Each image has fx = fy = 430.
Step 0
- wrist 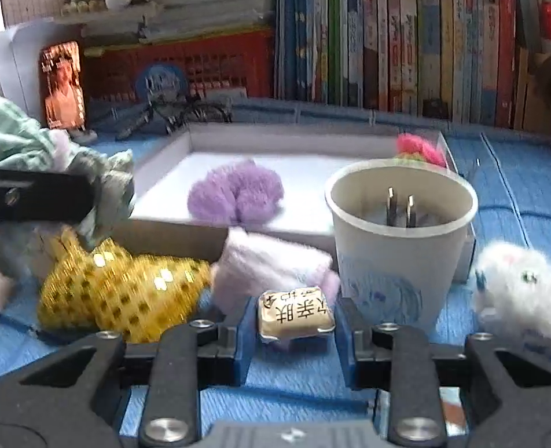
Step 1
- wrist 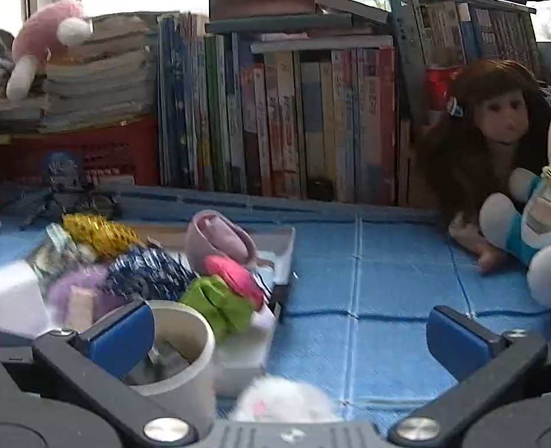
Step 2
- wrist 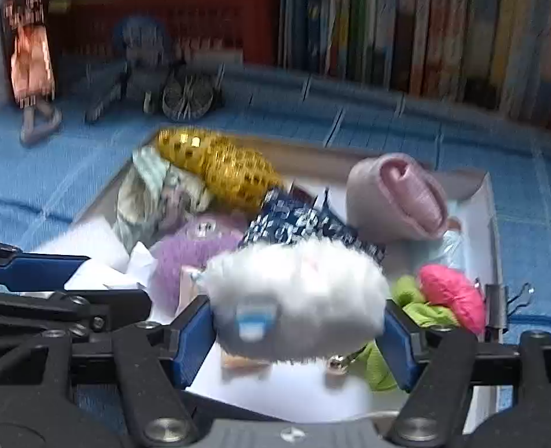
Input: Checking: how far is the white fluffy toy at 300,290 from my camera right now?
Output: 12.2 cm
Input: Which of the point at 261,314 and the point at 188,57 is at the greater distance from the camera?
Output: the point at 188,57
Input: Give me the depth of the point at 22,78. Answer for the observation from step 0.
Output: 60.5 cm
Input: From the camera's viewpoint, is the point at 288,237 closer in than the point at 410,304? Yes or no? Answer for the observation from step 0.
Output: no
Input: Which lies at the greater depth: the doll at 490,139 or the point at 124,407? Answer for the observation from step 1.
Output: the doll at 490,139
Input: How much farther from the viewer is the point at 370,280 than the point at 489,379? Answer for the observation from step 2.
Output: 4.3 cm
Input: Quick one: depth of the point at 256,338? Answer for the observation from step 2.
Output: 12.2 cm
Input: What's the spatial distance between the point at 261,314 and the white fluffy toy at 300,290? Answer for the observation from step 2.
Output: 1.3 cm
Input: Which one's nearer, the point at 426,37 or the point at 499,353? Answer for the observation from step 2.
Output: the point at 499,353
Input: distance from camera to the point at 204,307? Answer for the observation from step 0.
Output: 27.2 cm
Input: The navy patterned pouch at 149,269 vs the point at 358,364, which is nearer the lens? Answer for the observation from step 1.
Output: the point at 358,364
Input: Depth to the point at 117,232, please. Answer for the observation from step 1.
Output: 42.8 cm
